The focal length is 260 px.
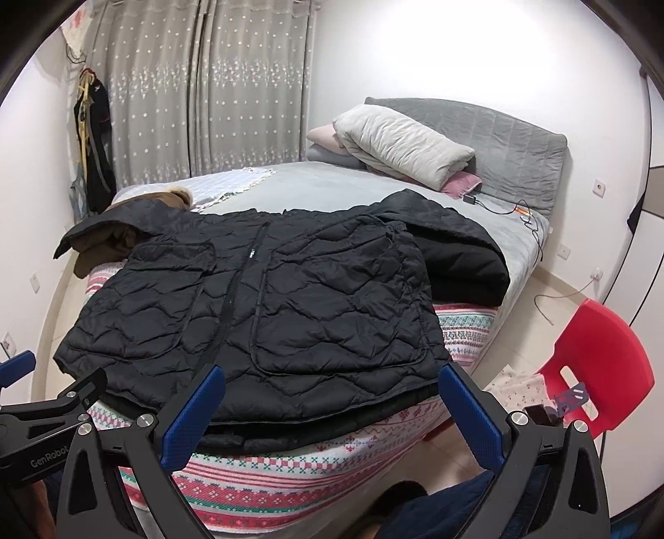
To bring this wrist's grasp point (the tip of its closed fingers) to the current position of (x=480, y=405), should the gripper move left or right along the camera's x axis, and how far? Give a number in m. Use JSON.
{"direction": "right", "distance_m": 0.054}

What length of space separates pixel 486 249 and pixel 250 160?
296.1cm

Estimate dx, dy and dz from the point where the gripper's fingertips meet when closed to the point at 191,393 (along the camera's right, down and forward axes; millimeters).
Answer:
(-56, 3, -49)

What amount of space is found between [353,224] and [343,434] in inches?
14.65

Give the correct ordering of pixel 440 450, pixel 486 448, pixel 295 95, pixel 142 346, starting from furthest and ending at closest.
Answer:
1. pixel 295 95
2. pixel 440 450
3. pixel 142 346
4. pixel 486 448

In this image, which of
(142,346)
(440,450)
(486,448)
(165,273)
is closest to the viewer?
(486,448)

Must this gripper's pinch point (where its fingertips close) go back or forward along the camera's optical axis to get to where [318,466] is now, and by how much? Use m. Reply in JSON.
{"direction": "forward", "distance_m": 0.069}

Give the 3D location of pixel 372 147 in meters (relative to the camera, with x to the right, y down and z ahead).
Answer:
(0.264, -0.966, 1.509)

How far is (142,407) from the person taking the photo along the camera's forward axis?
0.559ft

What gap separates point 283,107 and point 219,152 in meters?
1.047

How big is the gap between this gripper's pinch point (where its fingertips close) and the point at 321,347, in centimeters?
16.0

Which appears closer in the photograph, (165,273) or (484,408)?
(484,408)

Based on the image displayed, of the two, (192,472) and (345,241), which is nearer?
(192,472)

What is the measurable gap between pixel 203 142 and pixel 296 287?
2.685 metres

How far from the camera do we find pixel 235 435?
193 mm

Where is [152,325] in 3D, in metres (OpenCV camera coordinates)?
(-0.228, 0.045, 0.256)

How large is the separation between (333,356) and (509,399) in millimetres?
417

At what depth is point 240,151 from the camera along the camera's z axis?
247.7cm

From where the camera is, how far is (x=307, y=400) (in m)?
0.228

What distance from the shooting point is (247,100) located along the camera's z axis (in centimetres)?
218.4

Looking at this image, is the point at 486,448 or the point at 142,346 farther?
the point at 142,346

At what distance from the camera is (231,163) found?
8.121ft

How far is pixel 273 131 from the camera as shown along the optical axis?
8.692 ft

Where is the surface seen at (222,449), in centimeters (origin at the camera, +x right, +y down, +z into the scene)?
(-10.3, 14.8, 18.3)

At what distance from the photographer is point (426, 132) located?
1.378 metres

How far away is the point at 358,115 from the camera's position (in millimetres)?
1510

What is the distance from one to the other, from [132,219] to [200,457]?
554 mm
